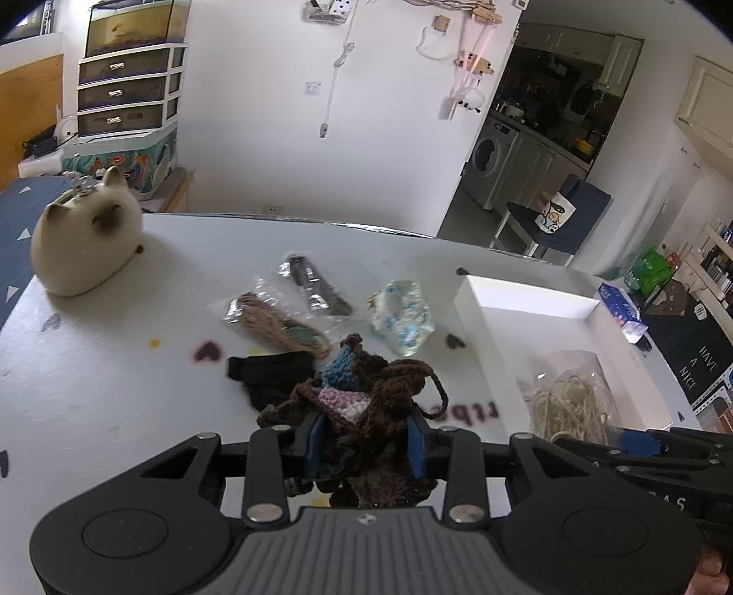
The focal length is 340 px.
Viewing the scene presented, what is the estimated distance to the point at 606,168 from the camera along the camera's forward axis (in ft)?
5.04

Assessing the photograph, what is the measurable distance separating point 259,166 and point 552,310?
1147 millimetres

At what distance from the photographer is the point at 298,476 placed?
0.324ft

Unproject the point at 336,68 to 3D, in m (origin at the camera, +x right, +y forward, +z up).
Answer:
(-0.103, 0.926, 0.928)

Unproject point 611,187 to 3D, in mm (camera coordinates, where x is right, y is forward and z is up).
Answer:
(1484, 1532, 891)

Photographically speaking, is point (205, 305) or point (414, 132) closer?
point (205, 305)

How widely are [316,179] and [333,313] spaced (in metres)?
1.06

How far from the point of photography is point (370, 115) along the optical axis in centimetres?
108.5

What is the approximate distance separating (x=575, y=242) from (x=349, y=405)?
212.1cm

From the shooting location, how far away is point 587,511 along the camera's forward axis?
2.08 inches

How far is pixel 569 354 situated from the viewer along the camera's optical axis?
18.77 inches

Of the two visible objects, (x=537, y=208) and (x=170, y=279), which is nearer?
(x=170, y=279)

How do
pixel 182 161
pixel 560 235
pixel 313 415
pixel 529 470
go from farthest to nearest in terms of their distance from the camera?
pixel 560 235 → pixel 182 161 → pixel 313 415 → pixel 529 470

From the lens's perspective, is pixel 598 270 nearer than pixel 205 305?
No

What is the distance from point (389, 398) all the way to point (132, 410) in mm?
262

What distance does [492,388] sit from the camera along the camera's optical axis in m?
0.38

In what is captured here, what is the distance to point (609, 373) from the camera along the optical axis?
47.4cm

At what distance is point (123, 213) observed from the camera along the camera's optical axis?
33.8 cm

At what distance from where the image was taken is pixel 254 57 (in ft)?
2.75

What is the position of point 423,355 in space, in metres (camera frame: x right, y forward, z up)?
(0.067, 0.401, -0.025)

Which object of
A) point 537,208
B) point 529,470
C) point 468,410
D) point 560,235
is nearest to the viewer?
point 529,470

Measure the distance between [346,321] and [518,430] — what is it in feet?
0.76

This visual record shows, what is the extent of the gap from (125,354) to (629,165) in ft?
7.63
